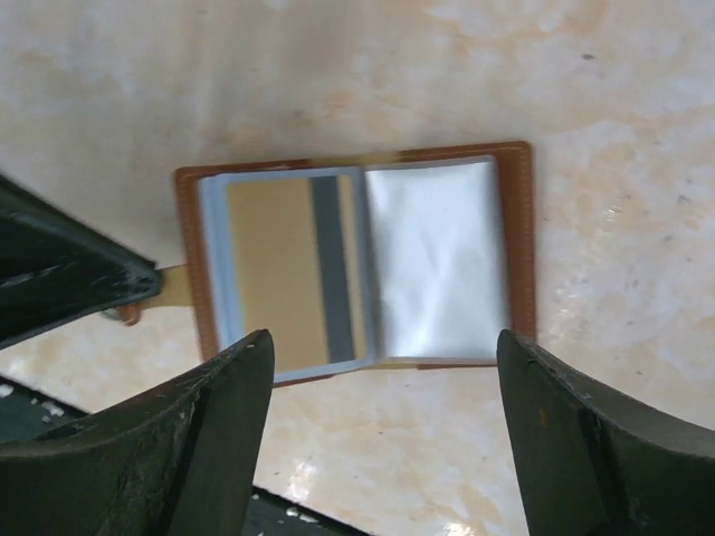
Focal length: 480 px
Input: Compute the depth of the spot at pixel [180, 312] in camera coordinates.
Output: 26.4 cm.
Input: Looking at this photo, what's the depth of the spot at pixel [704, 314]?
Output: 20.4 cm.
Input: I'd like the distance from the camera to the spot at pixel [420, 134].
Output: 21.7 cm.
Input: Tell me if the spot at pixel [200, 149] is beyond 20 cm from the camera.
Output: Yes.
